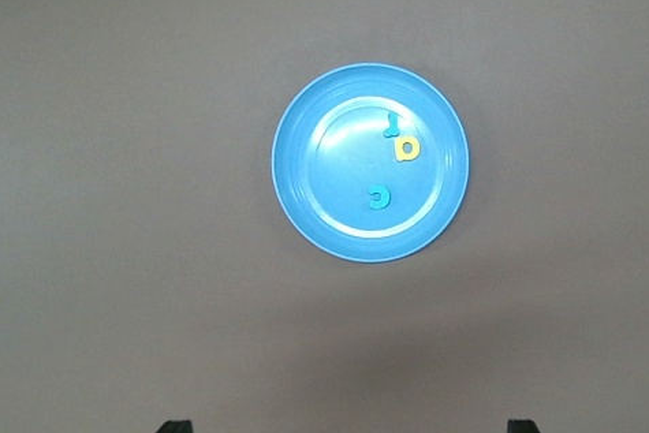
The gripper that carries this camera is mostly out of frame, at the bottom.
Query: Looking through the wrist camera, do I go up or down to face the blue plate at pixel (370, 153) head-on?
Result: up
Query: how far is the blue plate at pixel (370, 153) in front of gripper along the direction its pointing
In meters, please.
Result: 0.393 m
